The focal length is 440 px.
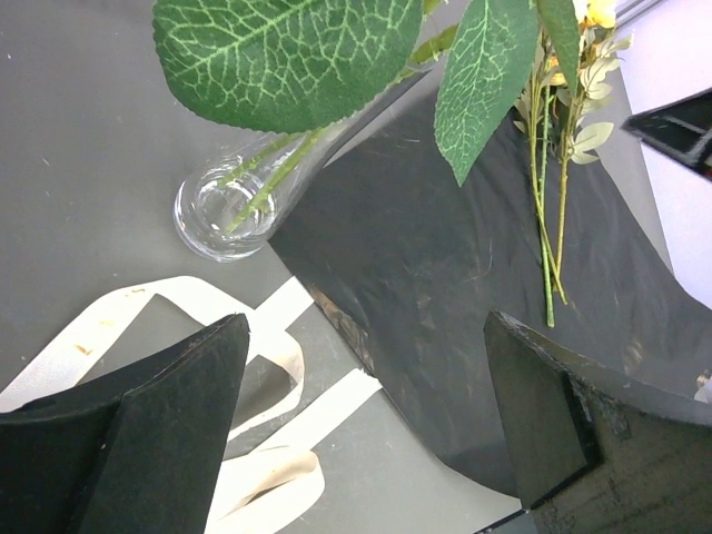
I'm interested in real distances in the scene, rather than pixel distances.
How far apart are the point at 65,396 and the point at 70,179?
238 mm

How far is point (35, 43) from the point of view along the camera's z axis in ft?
0.889

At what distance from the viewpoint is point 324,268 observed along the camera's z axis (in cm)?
34.8

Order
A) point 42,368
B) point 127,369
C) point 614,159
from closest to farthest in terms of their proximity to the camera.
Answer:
1. point 127,369
2. point 42,368
3. point 614,159

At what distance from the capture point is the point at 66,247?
25.6 cm

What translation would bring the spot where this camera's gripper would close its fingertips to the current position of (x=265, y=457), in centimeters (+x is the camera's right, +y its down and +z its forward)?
(-6.5, 10.7, 13.8)

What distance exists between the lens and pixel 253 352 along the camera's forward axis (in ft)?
0.990

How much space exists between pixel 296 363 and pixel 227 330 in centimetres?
18.1

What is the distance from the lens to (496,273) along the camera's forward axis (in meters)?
0.461

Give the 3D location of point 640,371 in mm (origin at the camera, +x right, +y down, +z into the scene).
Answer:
(366, 136, 564)

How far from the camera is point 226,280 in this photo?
11.98 inches

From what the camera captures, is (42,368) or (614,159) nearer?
(42,368)

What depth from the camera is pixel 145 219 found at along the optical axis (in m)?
0.284

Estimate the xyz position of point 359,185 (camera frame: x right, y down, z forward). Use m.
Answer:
(-0.002, -0.073, 0.386)

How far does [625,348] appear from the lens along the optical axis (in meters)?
0.564

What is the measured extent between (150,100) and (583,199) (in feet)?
1.780

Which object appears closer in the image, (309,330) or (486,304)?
(309,330)

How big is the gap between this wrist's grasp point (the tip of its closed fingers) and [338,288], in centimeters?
20.3

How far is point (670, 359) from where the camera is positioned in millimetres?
602

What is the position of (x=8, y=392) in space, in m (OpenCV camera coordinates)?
(-0.187, 0.066, 0.227)

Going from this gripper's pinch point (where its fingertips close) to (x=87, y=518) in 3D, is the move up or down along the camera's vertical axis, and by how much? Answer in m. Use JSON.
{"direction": "down", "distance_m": 0.021}

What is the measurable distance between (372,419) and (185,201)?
0.216 meters

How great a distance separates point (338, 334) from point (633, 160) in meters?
0.657

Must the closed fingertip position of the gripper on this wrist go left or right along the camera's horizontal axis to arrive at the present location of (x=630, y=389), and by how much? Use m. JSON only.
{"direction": "right", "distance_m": 0.050}

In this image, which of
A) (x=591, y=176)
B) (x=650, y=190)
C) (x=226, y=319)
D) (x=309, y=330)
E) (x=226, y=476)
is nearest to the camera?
(x=226, y=319)

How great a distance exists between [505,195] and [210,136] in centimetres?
33.1

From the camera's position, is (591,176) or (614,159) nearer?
(591,176)
